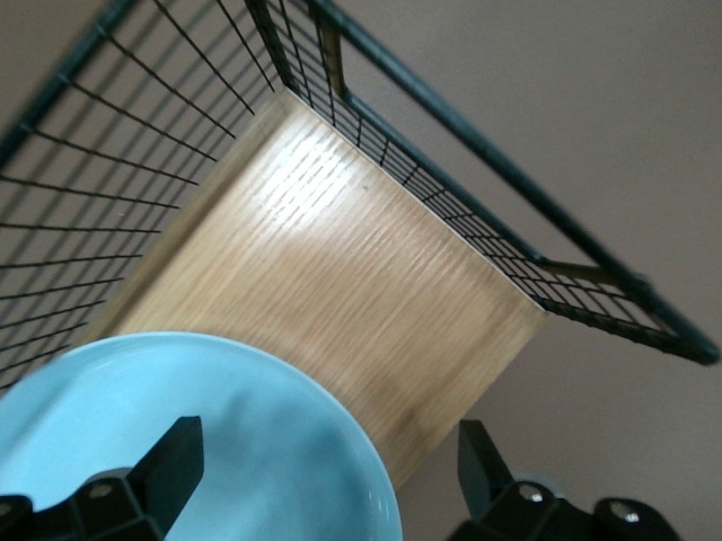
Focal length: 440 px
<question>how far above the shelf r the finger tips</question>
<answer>29 mm.</answer>
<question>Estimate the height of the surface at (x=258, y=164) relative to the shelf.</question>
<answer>0 mm.</answer>
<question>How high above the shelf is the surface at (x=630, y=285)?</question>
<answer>90 mm.</answer>
